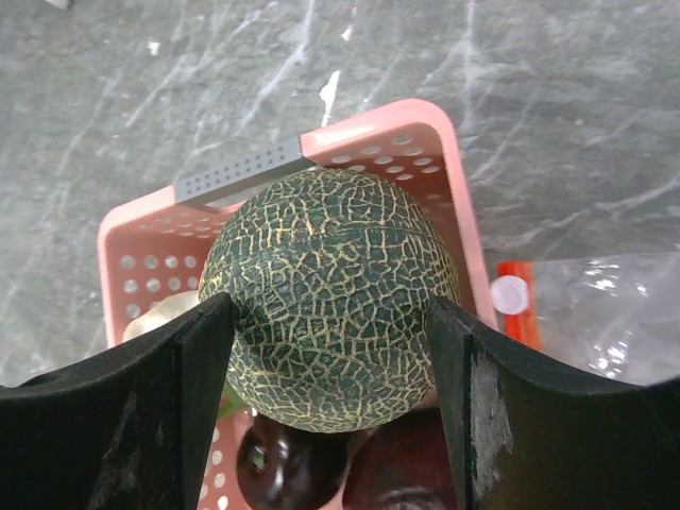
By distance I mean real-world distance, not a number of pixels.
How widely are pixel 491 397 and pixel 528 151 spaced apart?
0.563 ft

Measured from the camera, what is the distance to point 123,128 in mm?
359

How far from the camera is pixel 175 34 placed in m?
0.33

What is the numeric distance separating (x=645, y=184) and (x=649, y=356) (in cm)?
8.2

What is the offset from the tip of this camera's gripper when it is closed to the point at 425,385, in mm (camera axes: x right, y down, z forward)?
(33, 34, 10)

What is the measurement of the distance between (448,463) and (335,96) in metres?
0.22

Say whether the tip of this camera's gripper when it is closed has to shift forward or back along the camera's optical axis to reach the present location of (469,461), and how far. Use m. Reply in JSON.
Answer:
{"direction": "back", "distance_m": 0.048}

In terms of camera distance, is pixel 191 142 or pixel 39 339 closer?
pixel 191 142

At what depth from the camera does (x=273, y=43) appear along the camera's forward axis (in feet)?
0.96

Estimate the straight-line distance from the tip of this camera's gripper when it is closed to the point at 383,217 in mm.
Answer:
34

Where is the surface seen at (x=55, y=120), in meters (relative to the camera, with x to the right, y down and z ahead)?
(-0.284, -0.128, 0.402)

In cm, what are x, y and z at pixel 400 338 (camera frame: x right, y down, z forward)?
(1.8, 3.0, 14.4)

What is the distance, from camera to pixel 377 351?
0.467 ft

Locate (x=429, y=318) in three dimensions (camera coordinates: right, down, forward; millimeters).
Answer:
(28, 23, 144)

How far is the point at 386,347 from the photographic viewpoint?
14.3 cm

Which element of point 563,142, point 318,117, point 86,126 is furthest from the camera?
point 86,126

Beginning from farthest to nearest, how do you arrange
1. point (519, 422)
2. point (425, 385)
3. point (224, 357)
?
point (425, 385) > point (224, 357) > point (519, 422)

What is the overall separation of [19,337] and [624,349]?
0.52 meters

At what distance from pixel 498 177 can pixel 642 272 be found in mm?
83

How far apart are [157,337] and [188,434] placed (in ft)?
0.09

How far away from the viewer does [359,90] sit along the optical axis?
0.26 metres

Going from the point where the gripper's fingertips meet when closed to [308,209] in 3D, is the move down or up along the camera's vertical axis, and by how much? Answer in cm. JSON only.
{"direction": "up", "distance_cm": 3.2}

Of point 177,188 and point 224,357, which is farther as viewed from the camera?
point 177,188

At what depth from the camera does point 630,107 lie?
0.661 ft

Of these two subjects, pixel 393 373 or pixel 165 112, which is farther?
pixel 165 112

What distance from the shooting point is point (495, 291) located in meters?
0.17

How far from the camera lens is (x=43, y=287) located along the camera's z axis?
0.41 meters
